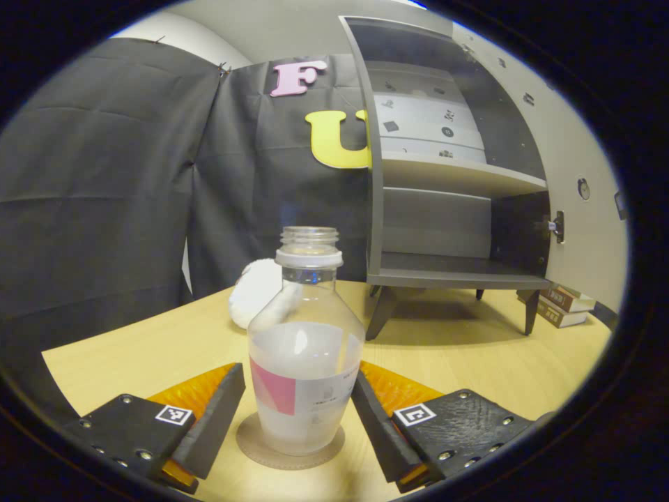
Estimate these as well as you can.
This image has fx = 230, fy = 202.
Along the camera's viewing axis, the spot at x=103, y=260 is 0.455m out.
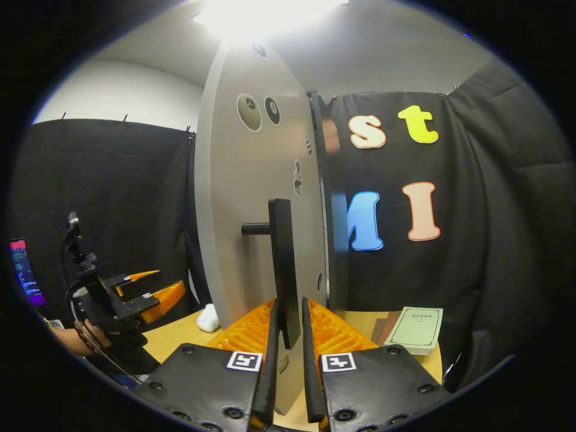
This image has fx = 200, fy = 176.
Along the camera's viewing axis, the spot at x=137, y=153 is 1.015m out.
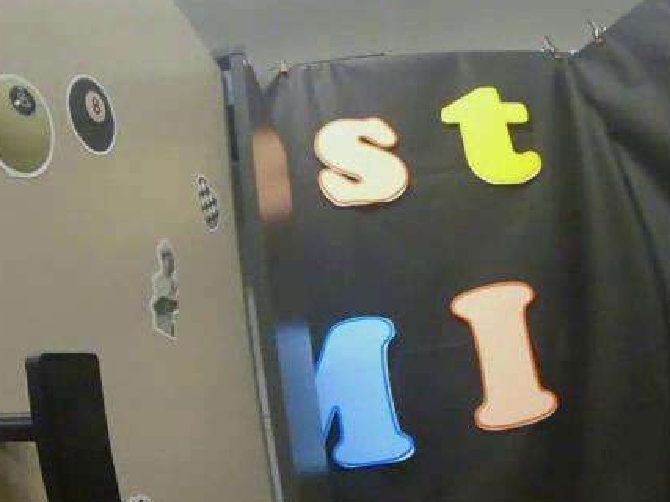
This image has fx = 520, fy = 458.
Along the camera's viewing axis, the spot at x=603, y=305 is 0.757m out.
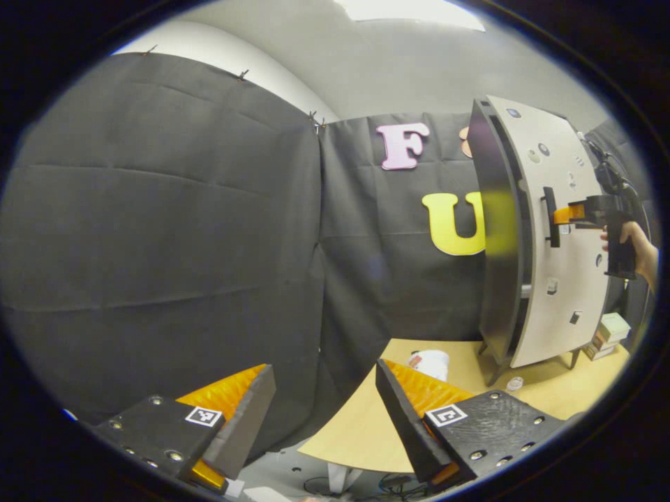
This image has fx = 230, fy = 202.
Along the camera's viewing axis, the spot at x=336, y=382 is 1.225m out.
